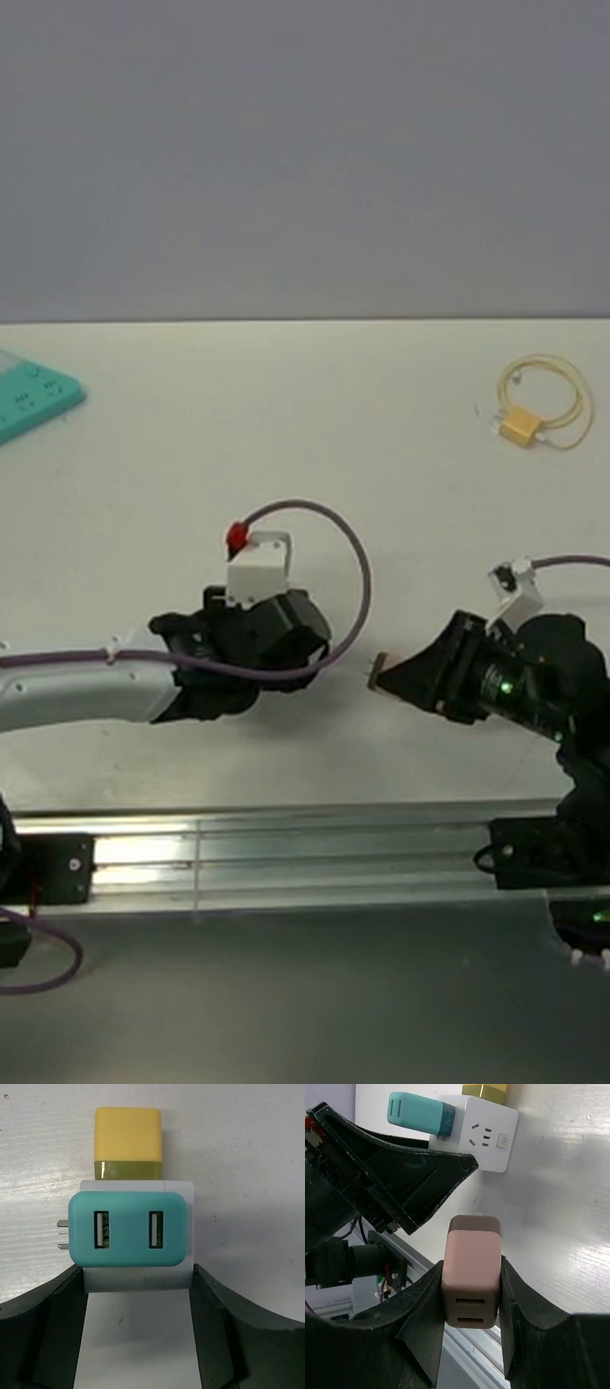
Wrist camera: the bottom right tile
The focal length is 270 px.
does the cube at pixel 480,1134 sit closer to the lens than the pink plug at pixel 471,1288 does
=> No.
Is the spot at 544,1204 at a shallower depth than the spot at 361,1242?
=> Yes.
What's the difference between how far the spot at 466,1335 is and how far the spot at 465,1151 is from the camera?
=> About 0.109 metres.
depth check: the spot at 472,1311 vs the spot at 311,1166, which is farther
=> The spot at 311,1166.
